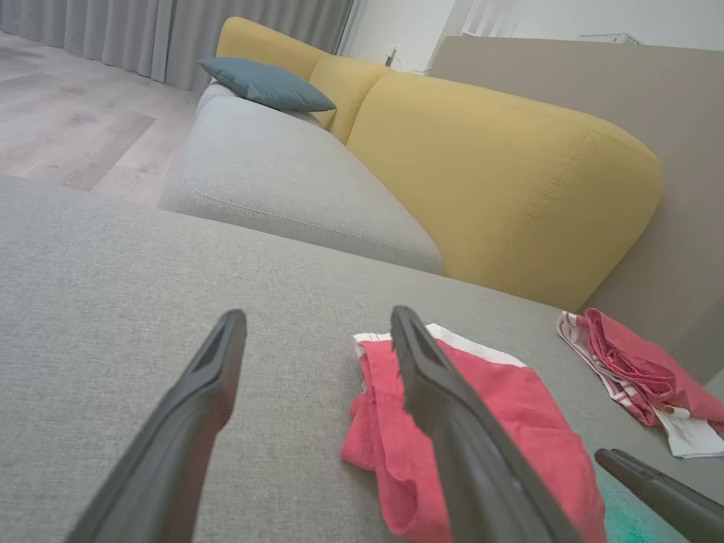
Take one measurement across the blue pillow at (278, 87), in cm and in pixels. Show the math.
Actual span ≈ 65.2 cm
Endpoints: (200, 61), (334, 107)
Span in pixels = √((334 - 200)² + (107 - 61)²) = 142 px
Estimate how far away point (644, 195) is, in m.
0.665
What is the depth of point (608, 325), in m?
0.436
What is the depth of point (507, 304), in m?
0.523
